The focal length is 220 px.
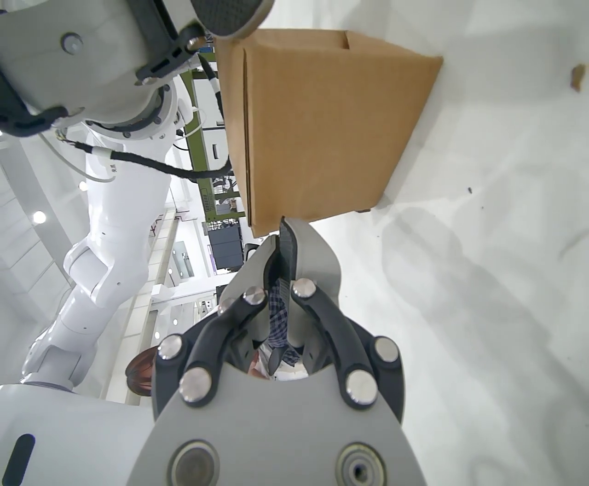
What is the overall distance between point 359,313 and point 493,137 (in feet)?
0.521

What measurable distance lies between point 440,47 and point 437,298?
0.107 meters

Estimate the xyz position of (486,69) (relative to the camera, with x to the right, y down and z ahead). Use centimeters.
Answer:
(6.6, -5.3, 6.2)

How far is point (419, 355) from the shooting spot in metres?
0.122

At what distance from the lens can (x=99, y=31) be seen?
0.255ft

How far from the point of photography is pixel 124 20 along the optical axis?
0.078 meters

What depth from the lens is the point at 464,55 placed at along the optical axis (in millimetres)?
67

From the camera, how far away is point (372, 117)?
0.283ft

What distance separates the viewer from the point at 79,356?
45.0cm

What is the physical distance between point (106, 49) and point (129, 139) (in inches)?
3.72

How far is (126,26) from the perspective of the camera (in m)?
0.079

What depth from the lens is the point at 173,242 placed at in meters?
6.226

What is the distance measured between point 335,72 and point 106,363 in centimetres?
559.9

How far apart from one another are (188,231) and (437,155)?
654.2cm

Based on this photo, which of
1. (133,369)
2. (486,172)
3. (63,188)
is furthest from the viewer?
(63,188)

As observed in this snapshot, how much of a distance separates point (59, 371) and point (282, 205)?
0.624 meters

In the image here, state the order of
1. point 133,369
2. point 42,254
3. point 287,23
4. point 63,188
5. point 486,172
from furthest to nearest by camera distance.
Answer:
point 63,188
point 42,254
point 133,369
point 287,23
point 486,172

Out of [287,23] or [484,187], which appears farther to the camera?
[287,23]

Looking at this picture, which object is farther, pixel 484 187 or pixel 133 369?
pixel 133 369

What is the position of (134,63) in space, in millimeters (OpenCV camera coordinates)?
(-64, -73, 88)

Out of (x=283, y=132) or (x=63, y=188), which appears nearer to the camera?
(x=283, y=132)

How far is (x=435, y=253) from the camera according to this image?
0.323ft

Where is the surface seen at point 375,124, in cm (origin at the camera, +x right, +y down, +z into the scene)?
(3.9, -4.6, 8.9)
